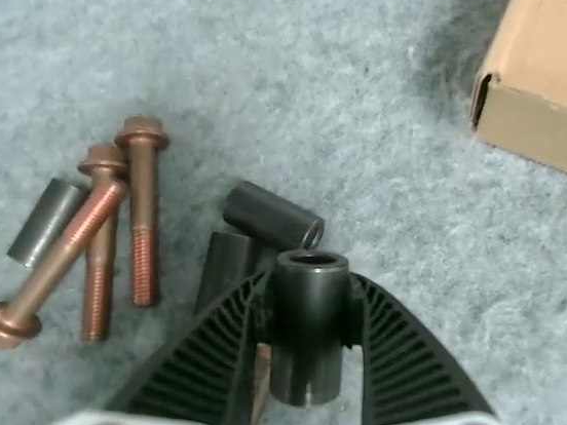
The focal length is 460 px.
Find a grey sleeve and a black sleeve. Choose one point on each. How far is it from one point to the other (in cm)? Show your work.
Grey sleeve: pixel (45, 222), depth ≈ 17.2 cm
Black sleeve: pixel (307, 332), depth ≈ 11.4 cm
Gap across the image ≈ 10.3 cm
Depth gap = 17.2 − 11.4 = 5.8 cm
Straight-line distance = √(gap across the image² + depth gap²) = √(10.3² + 5.8²) = 11.8 cm
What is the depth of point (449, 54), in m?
0.184
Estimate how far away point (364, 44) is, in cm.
19.1
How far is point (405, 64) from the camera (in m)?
0.186
